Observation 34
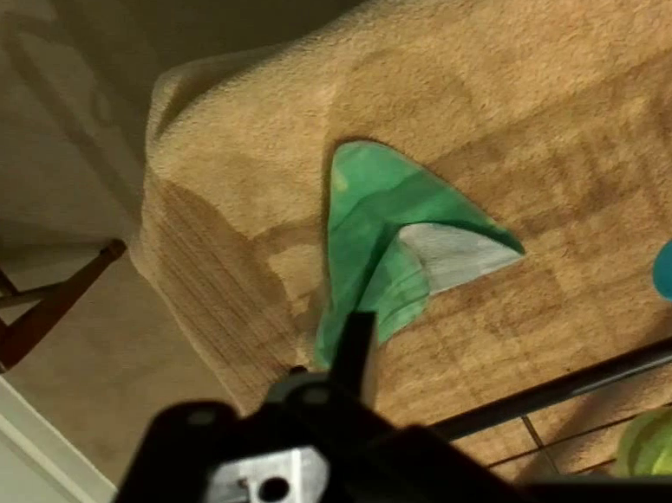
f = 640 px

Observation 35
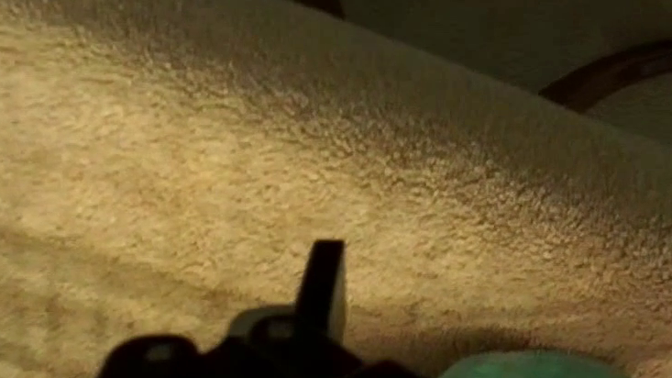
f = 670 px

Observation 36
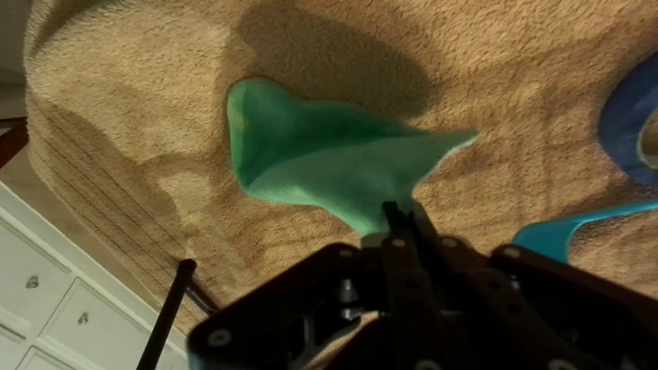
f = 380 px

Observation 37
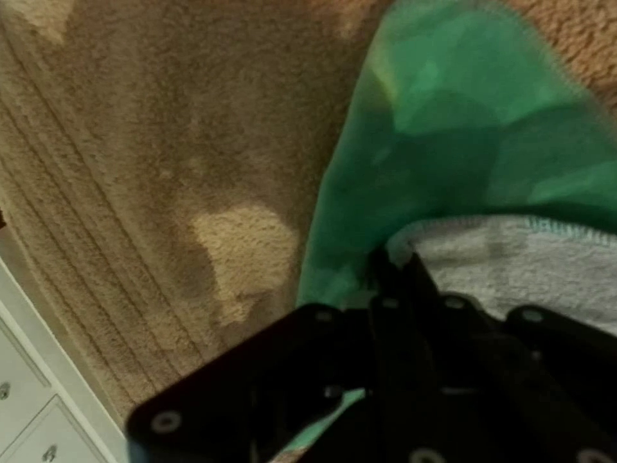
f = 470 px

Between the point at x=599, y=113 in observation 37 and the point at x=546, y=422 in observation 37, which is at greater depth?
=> the point at x=599, y=113 in observation 37
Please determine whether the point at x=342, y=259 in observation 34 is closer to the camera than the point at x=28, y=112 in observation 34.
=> yes
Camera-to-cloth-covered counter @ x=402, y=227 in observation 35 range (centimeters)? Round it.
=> 27 centimetres
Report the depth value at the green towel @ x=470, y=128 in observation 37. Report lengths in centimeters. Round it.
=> 15 centimetres
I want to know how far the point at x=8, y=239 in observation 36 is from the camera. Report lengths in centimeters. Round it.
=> 136 centimetres
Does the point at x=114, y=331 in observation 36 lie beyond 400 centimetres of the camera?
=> no
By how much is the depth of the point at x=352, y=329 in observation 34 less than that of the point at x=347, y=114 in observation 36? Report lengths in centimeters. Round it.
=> 12 centimetres
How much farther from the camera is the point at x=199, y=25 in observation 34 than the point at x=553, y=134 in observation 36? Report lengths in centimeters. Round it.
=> 94 centimetres
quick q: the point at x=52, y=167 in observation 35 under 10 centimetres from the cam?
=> no
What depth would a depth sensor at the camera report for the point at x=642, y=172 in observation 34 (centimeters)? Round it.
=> 44 centimetres
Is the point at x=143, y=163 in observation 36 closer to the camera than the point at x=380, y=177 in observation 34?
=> yes
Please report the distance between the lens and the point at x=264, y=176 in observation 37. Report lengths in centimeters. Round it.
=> 18 centimetres
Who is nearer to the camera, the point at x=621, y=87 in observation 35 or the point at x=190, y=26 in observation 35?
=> the point at x=190, y=26 in observation 35
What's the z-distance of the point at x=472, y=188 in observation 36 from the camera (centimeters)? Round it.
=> 32 centimetres
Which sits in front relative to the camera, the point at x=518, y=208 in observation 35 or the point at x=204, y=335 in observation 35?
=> the point at x=518, y=208 in observation 35
